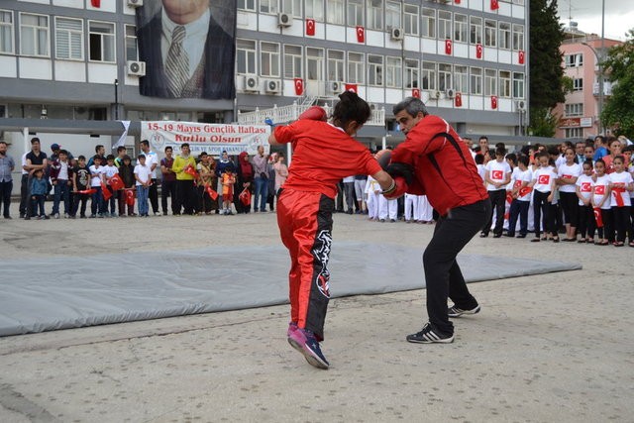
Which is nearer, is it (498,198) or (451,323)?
(451,323)

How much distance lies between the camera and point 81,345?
5434mm

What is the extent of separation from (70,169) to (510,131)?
40589 millimetres

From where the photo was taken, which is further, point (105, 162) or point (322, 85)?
point (322, 85)

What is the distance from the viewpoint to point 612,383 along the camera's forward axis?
15.0 feet

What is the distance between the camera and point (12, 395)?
4215 mm

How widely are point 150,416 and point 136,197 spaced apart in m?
19.5

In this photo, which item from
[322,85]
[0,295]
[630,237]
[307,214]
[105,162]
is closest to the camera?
[307,214]

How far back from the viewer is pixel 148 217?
1980 centimetres

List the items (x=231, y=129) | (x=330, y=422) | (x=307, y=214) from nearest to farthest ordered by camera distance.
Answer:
1. (x=330, y=422)
2. (x=307, y=214)
3. (x=231, y=129)

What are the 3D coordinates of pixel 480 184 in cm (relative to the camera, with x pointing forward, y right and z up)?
(587, 123, 20)

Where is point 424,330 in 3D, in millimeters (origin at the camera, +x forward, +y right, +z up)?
(5586, 769, -850)

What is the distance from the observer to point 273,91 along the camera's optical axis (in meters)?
40.6

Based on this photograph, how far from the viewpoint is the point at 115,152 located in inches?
1300

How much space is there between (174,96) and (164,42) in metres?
2.58

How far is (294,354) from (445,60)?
151 ft

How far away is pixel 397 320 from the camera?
6.41m

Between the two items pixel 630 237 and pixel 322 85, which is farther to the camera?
pixel 322 85

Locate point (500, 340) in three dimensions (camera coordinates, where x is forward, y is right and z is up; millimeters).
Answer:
(5676, 1336, -936)

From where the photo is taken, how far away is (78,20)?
35.2m

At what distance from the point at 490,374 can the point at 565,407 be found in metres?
0.65

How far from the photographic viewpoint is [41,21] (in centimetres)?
3431

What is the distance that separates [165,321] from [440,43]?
148 feet
